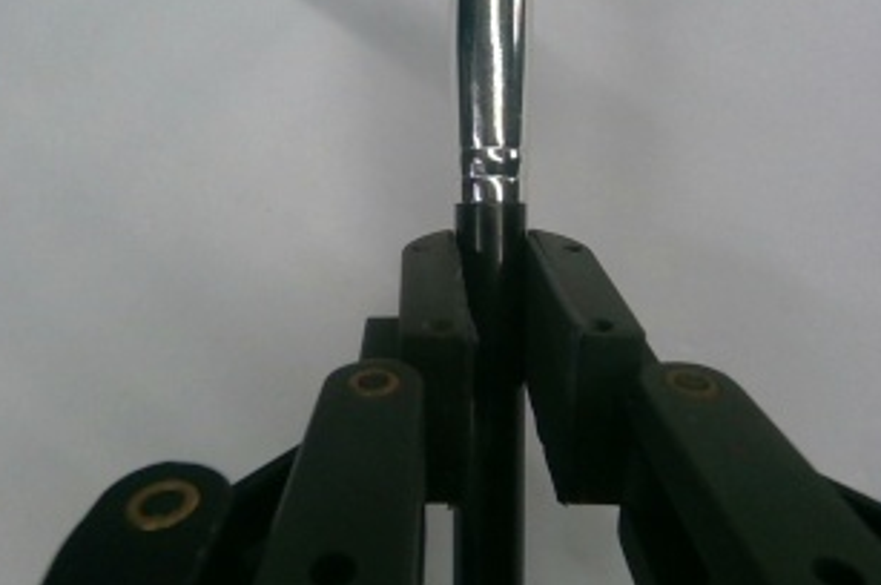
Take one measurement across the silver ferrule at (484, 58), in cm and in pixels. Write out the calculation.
True span ≈ 1.1 cm
Endpoints: (457, 58), (523, 58)
Span in the image = 523 - 457 = 66 px
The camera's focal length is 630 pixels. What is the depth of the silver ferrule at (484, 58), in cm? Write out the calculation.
Depth = focal length · true span / span in the image = 630 · 1.1 / 66 = 10.5 cm
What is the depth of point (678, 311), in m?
0.141
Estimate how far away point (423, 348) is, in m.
0.077
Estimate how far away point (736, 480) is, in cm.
5.7
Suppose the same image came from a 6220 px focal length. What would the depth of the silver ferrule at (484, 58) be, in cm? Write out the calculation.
Depth = focal length · true span / span in the image = 6220 · 1.1 / 66 = 103.7 cm
